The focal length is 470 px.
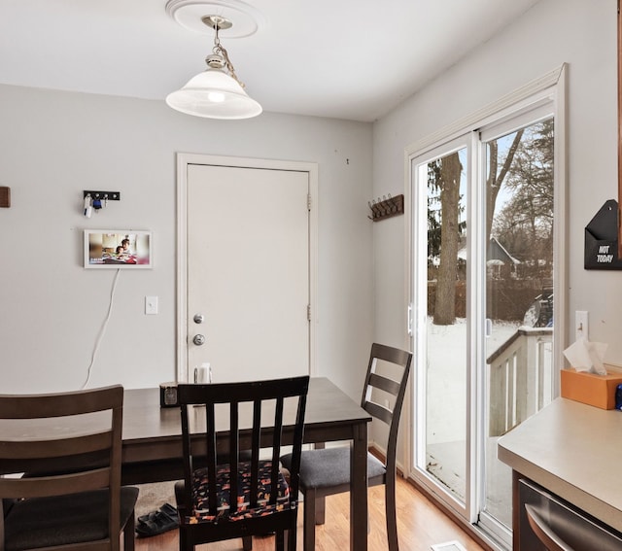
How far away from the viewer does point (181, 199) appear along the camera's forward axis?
3170 mm

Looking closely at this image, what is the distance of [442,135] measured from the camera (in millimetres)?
2674

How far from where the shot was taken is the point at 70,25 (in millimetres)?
2197

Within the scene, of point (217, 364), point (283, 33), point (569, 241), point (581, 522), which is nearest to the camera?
point (581, 522)

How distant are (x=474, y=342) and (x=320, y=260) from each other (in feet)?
4.56

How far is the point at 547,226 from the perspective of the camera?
2.06 metres

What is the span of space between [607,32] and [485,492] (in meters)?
2.13

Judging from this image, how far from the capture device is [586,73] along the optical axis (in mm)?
1761

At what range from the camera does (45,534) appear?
148 centimetres

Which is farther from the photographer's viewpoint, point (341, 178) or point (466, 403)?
point (341, 178)

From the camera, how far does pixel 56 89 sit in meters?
2.96

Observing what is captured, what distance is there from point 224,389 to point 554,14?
1948 mm

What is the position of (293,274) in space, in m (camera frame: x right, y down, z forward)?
(-0.13, -0.01, 3.42)

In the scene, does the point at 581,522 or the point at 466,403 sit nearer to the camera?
the point at 581,522

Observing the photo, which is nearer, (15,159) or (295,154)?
(15,159)

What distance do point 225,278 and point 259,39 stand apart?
1558mm

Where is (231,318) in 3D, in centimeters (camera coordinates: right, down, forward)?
(-55, 30, 328)

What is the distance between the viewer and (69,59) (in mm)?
2557

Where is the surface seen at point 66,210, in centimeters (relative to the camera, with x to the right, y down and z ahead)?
(-155, -41, 297)

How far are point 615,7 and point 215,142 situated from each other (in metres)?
2.37

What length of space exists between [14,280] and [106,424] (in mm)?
1680

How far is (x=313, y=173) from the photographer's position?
11.4 ft

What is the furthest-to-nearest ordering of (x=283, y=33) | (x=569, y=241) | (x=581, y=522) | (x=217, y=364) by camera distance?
(x=217, y=364) → (x=283, y=33) → (x=569, y=241) → (x=581, y=522)
